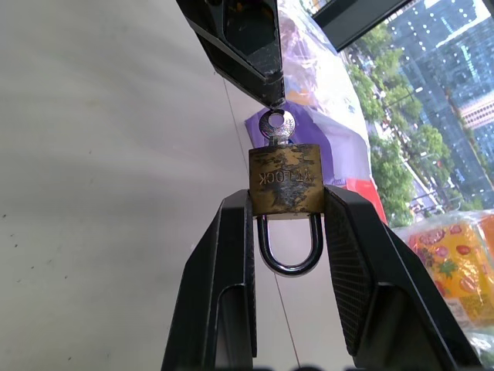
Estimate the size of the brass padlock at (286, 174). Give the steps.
Physical span ≈ 5.9 cm
Edge pixels: (286, 111), (286, 275)
Span in pixels = 275 - 111 = 164 px
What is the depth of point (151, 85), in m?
0.293
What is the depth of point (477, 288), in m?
0.333
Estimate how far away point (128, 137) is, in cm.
24.4
